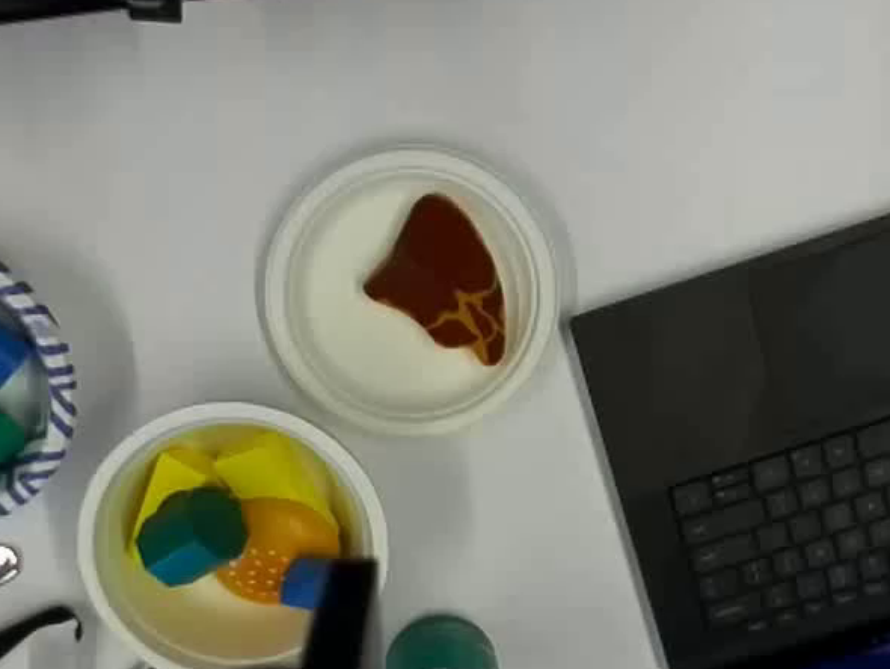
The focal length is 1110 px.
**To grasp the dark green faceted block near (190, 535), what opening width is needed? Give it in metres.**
0.056 metres

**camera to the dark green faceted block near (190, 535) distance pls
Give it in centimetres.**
54.6 centimetres

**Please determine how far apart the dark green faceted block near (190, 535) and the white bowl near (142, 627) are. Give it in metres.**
0.073 metres

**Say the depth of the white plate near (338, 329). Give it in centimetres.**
59.3 centimetres

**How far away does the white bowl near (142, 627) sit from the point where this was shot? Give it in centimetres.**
58.5 centimetres

